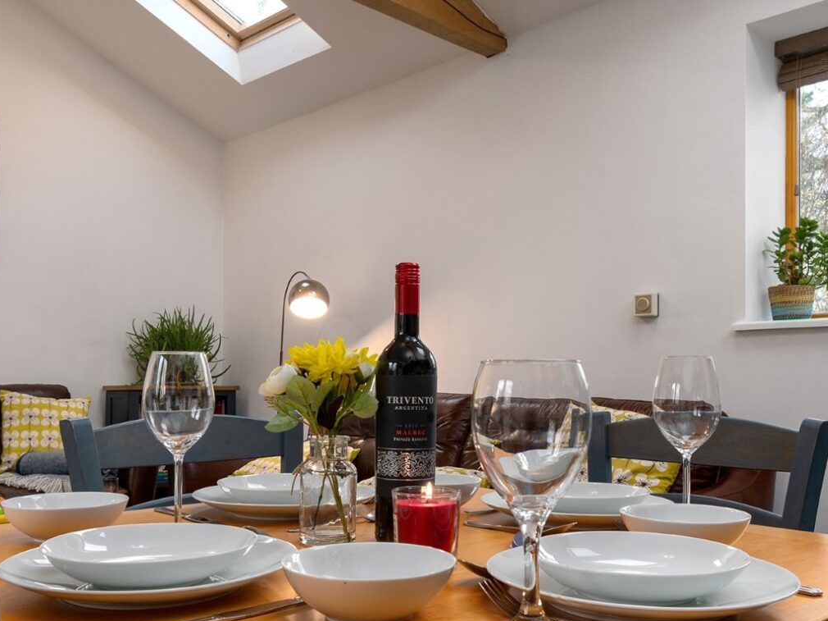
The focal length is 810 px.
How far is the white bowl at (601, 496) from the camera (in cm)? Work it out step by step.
Endpoints: (561, 495), (646, 498)
Actual size: about 11.6 cm
Size in the image = sqrt((646 - 561)^2 + (498 - 495)^2) = 85 px
Distance from the camera = focal length * actual size / size in the image = 810 * 11.6 / 85 = 110.5 cm
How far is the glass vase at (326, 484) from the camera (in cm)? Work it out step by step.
Endpoints: (326, 434), (326, 544)
Actual size: about 12.6 cm
Size in the image = 544 - 434 = 110 px
Distance from the camera = focal length * actual size / size in the image = 810 * 12.6 / 110 = 92.8 cm
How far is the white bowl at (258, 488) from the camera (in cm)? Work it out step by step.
Endpoints: (217, 486), (293, 486)
Actual size: about 11.5 cm
Size in the image = 293 - 217 = 76 px
Distance from the camera = focal length * actual size / size in the image = 810 * 11.5 / 76 = 122.6 cm
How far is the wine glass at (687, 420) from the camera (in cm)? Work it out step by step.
Endpoints: (686, 355), (686, 503)
Actual size: about 19.4 cm
Size in the image = 503 - 355 = 148 px
Distance from the camera = focal length * actual size / size in the image = 810 * 19.4 / 148 = 106.2 cm
